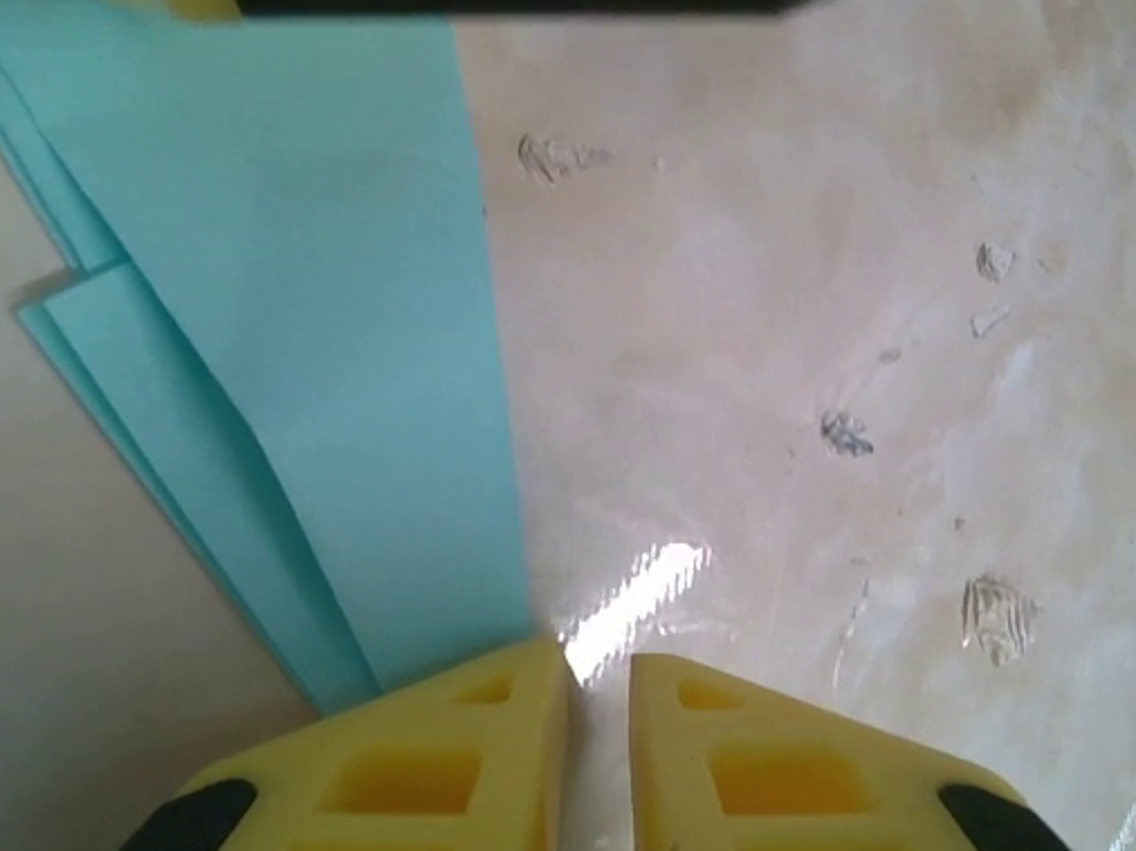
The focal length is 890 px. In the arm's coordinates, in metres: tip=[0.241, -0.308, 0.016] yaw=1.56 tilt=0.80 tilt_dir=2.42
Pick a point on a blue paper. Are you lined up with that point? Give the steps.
Blue paper: pixel (102, 331)
Going straight down, the gripper lands at: (569, 683)
Offset right in the picture ≈ -0.048 m
Offset up in the picture ≈ 0.034 m
Picture right, in the arm's axes = (cos(yaw), sin(yaw)) = (cos(1.56), sin(1.56)) = (0.011, 1.000)
Picture up, in the arm's axes = (-sin(yaw), cos(yaw)) = (-1.000, 0.011)
Move = offset right × picture right + offset up × picture up = -0.048 × (0.011, 1.000) + 0.034 × (-1.000, 0.011) = (-0.035, -0.048) m
New position = tip + move = (0.241, -0.308) + (-0.035, -0.048) = (0.206, -0.356) m
Distance to move = √((-0.035)² + (-0.048)²) = 0.059 m
Lined up (within 0.02 m)? 0.059 ≥ 0.02, so no
